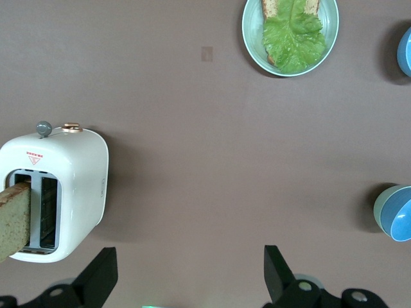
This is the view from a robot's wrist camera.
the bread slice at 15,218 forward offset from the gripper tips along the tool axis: 0.220 metres
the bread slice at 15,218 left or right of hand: Left
